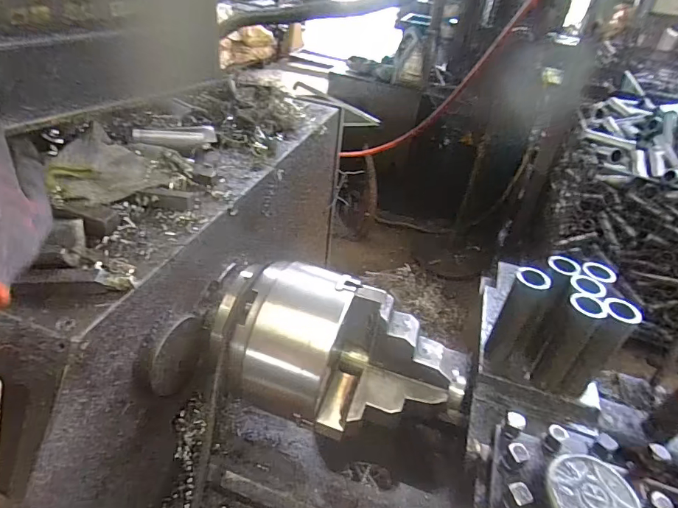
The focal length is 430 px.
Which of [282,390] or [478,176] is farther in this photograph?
[478,176]

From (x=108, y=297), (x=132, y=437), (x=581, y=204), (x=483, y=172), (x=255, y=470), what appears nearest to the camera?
(x=108, y=297)

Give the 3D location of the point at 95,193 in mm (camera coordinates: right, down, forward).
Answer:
(-276, -69, 490)

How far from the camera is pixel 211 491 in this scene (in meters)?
0.625

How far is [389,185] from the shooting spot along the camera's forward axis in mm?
2588

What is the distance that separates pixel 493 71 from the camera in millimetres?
2038

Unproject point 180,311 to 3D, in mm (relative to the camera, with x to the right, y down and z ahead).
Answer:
(-189, 68, 516)

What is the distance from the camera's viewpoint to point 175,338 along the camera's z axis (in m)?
0.485

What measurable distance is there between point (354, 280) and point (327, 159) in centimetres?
42.1

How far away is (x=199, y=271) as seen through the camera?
0.531 metres

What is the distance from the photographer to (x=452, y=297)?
199.4 cm

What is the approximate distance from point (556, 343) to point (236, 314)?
462 millimetres

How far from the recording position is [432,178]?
2416 mm

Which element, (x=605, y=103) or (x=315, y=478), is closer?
(x=315, y=478)

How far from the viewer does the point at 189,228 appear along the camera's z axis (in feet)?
1.664

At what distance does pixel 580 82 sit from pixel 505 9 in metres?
0.501

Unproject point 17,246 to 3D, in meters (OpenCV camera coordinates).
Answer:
(-0.243, -0.006, 0.329)

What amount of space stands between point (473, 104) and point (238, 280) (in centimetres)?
189.6

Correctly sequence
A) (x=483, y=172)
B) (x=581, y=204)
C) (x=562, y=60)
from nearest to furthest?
(x=581, y=204) → (x=562, y=60) → (x=483, y=172)

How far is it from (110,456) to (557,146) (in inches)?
85.81

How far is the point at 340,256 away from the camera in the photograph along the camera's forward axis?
2265 millimetres

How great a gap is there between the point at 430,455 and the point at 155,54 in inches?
28.73

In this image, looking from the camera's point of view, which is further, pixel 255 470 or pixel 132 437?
pixel 255 470
